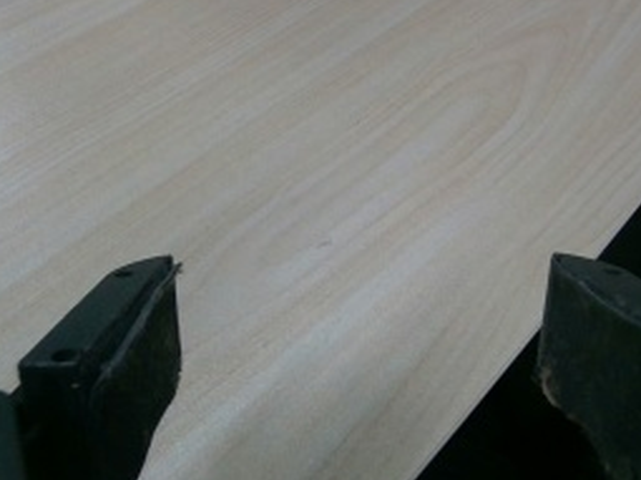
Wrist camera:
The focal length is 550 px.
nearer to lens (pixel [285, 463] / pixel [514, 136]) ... Pixel [285, 463]
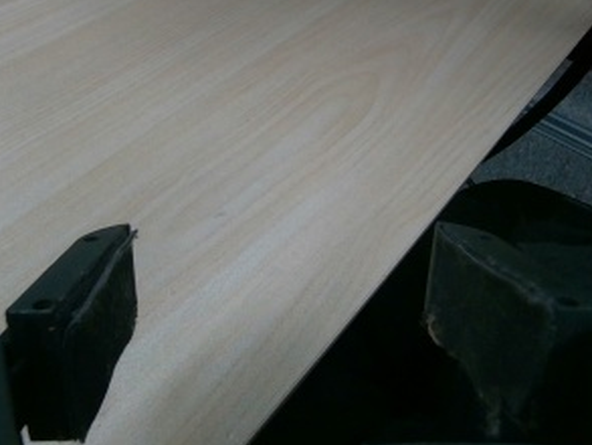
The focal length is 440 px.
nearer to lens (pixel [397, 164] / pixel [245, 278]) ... Pixel [245, 278]
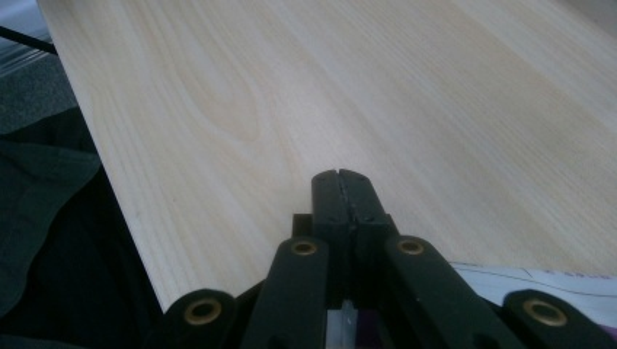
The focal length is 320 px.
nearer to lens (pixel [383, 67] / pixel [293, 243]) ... Pixel [293, 243]
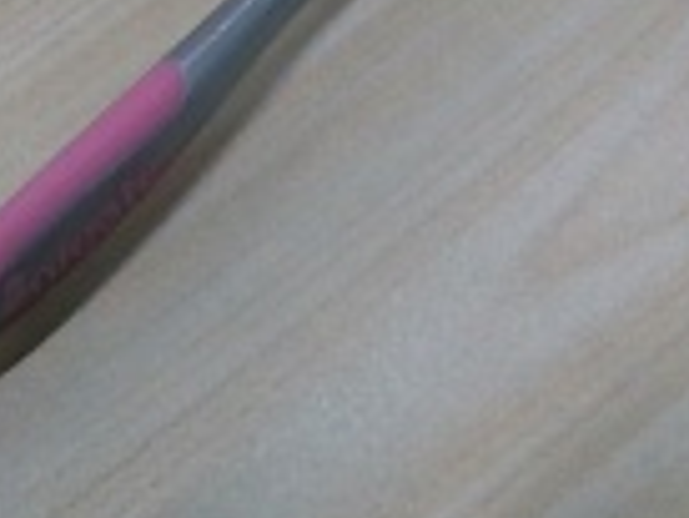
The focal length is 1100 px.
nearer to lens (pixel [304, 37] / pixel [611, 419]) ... Pixel [611, 419]
